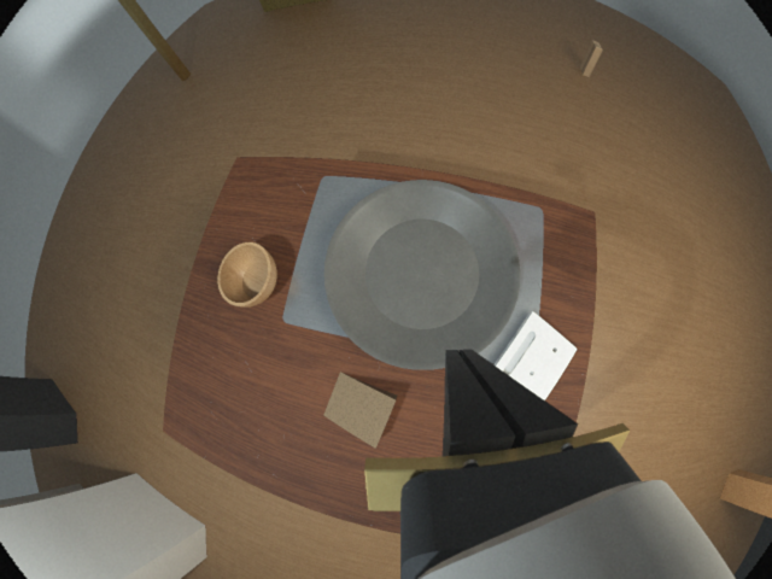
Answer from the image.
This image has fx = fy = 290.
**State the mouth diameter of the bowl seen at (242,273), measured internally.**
Around 9.0 centimeters

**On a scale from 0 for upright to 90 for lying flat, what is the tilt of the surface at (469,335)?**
Around 63°

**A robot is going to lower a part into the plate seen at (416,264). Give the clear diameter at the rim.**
Around 27.2 centimeters

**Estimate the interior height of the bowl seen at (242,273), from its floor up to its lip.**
Around 4.4 centimeters

